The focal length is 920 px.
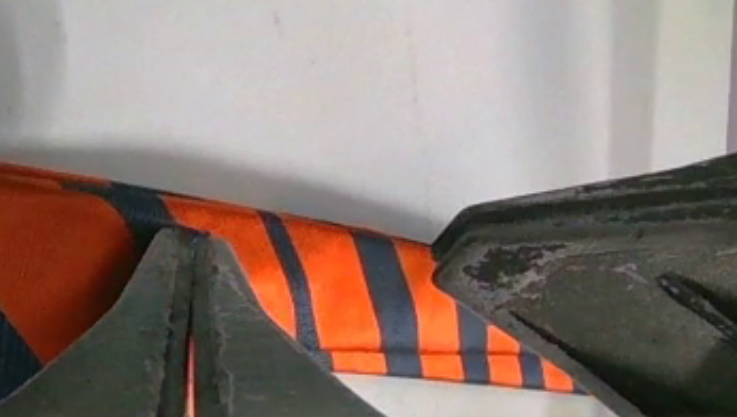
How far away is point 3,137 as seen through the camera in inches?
6.51

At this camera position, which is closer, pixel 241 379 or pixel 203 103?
pixel 241 379

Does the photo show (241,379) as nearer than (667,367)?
Yes

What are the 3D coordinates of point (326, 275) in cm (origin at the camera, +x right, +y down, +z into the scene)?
(-1.2, 1.8, 24.7)

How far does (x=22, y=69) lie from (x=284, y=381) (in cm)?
10.8

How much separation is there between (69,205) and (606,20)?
348 millimetres

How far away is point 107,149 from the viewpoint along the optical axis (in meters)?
0.19

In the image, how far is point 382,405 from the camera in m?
0.31

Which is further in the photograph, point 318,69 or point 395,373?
point 395,373

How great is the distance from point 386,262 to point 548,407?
0.20m

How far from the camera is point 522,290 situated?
0.16m

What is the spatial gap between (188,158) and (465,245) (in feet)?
0.26

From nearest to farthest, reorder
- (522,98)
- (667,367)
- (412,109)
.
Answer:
(667,367)
(412,109)
(522,98)

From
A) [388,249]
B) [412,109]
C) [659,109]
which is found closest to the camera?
[388,249]

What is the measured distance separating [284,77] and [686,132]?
0.42 meters

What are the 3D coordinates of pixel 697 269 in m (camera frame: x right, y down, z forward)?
(0.052, 0.009, 0.161)

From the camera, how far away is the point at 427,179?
31.5 cm

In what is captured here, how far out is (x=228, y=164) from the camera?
225 millimetres

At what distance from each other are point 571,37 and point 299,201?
208 mm

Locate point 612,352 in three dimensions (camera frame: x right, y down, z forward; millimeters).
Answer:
(41, 24, 169)

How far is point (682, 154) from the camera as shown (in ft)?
1.96

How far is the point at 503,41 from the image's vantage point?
1.167 ft

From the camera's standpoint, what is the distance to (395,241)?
0.924ft
